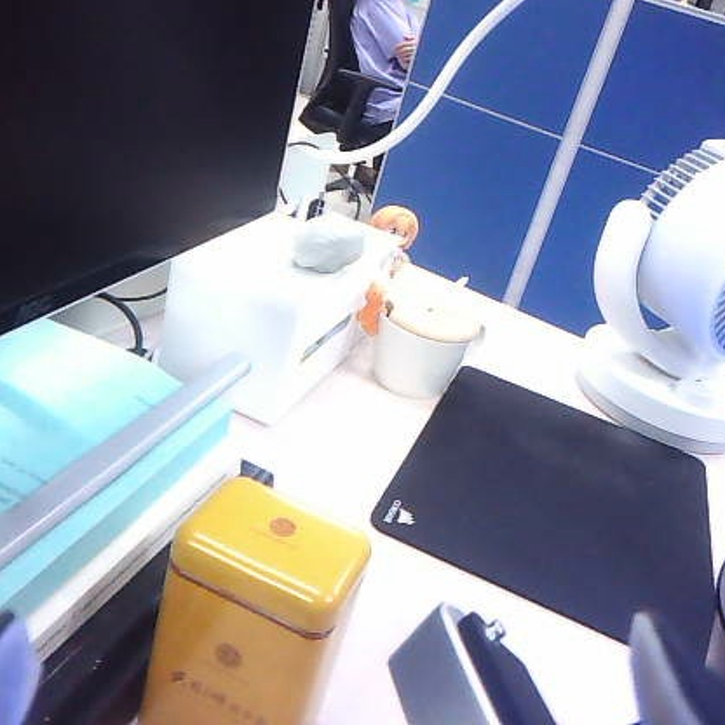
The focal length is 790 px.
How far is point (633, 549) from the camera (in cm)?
66.2
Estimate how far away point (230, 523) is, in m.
0.373
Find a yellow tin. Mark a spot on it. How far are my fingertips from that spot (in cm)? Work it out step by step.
Where the fingertips would meet: pixel (326, 626), depth: about 9.5 cm
Yellow tin: pixel (262, 577), depth: about 35.3 cm
Ahead = object depth - fingertip depth = 35.3 - 9.5 = 25.8 cm
Right of the fingertips: about -5.4 cm
Down from the fingertips: about 8.2 cm
Total distance = sqrt(ahead^2 + right^2 + down^2) = sqrt(25.8^2 + (-5.4)^2 + 8.2^2) = 27.6 cm
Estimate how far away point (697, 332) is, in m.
0.800
